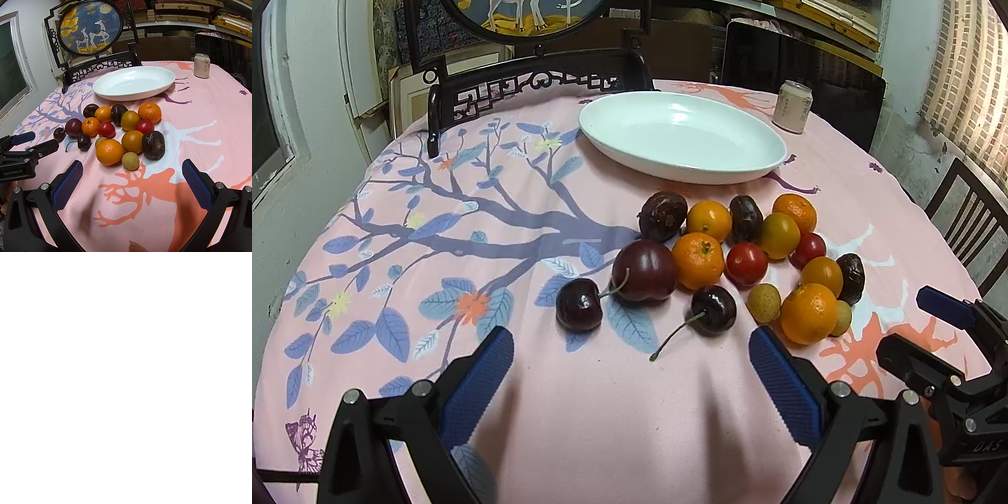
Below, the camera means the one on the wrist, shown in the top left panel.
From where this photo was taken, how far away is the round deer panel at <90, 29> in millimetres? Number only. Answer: 383
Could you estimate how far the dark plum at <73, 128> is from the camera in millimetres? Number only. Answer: 223
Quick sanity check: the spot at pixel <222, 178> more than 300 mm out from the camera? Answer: No.
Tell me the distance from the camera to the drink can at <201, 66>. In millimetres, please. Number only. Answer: 325
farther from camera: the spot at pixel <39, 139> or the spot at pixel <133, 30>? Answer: spot at pixel <133, 30>
